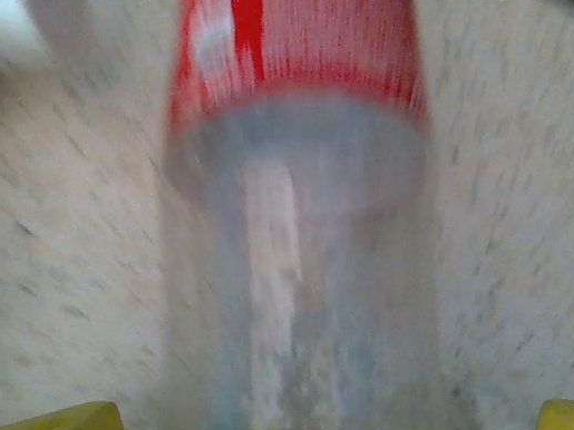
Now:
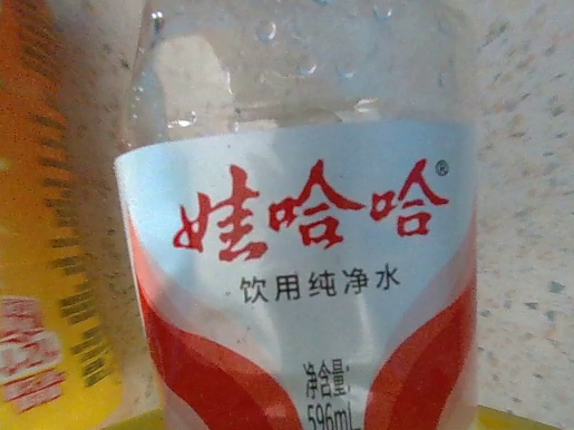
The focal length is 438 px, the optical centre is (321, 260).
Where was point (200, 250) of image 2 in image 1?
out of view
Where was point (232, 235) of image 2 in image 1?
out of view
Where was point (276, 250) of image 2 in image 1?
out of view
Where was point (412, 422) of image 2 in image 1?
moved
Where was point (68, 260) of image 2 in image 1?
out of view
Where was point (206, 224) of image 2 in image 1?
out of view
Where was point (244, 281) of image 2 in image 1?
out of view
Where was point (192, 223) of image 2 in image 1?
out of view
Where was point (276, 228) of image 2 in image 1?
out of view
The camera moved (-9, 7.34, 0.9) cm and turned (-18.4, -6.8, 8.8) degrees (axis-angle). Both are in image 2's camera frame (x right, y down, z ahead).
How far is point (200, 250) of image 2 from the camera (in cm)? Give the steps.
In image 1: out of view, so can't triangulate
Depth ≈ 6.5 cm
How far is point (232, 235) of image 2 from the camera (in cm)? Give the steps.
In image 1: out of view, so can't triangulate
Depth ≈ 6.3 cm
